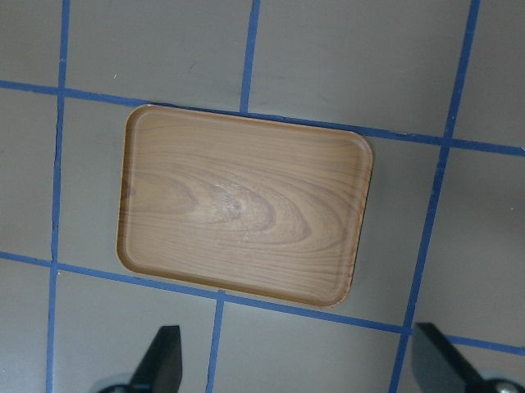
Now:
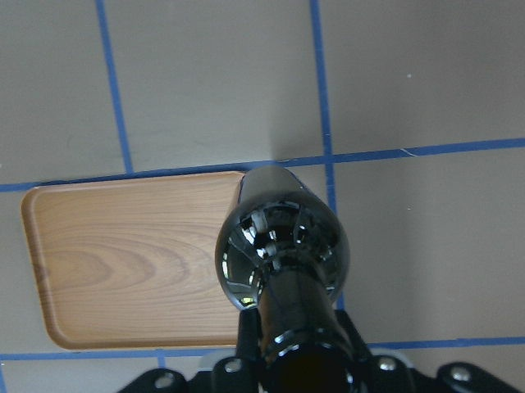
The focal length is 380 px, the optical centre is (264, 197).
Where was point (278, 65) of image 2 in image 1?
[422, 38]
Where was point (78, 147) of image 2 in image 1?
[198, 74]
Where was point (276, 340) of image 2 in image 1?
out of view
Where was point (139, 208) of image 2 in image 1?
[242, 148]
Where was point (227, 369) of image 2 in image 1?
on the gripper
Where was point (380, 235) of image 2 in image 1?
[476, 229]
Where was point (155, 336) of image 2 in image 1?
[222, 279]
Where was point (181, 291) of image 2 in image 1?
[262, 240]
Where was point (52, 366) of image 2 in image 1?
[110, 286]
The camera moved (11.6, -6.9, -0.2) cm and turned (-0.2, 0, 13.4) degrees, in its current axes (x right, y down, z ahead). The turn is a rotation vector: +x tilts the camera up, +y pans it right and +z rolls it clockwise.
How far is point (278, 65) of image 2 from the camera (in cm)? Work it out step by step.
Same point in image 1: (422, 38)
Lens distortion: small
Corrected for the turn = (422, 38) rotated by (0.2, 0, -13.4) degrees = (381, 4)
Disparity in x = 381 - 278 = 103 px
Pixels from centre = 381 - 264 = 117 px
Depth = (focal length × move right - pixels from centre × move ahead) / disparity = (380 × 11.6 - 117 × (-0.2)) / 103 = (4408 - (-23.4)) / 103 = 4431.4 / 103 = 43.0 cm
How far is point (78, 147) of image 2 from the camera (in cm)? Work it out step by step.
Same point in image 1: (198, 74)
Lens distortion: small
Corrected for the turn = (198, 74) rotated by (0.2, 0, -13.4) degrees = (171, 91)
Disparity in x = 171 - 78 = 93 px
Pixels from centre = 171 - 264 = -93 px
Depth = (focal length × move right - pixels from centre × move ahead) / disparity = (380 × 11.6 - (-93) × (-0.2)) / 93 = (4408 - 18.6) / 93 = 4389.4 / 93 = 47.2 cm
